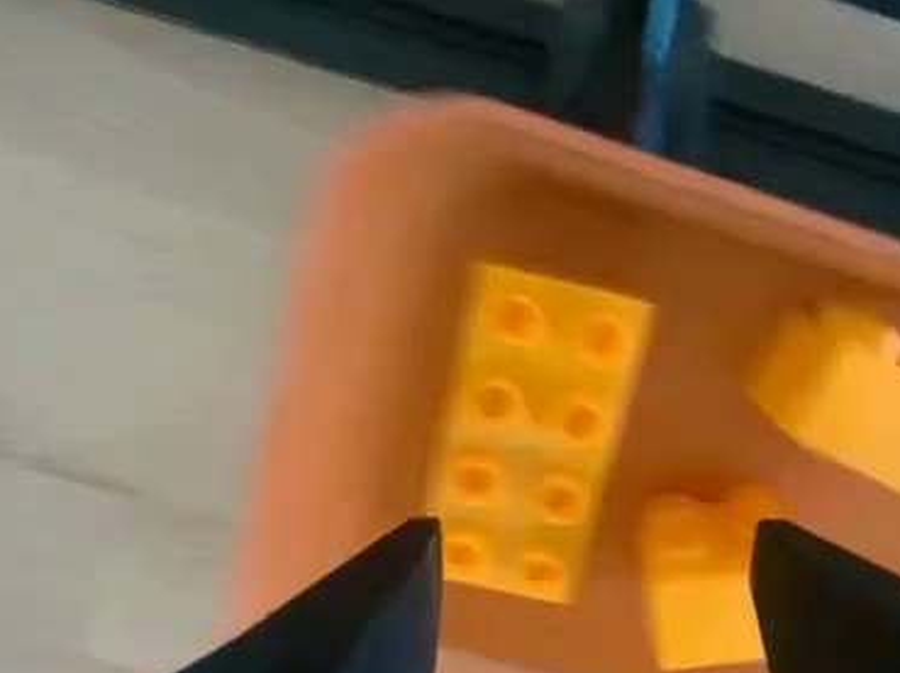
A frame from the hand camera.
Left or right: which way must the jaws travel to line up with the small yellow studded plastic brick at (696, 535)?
Right
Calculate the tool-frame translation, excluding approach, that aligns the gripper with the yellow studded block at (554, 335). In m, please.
0.006 metres left; 0.023 metres up
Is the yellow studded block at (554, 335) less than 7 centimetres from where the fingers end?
Yes
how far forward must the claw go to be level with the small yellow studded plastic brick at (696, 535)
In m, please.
0.046 metres
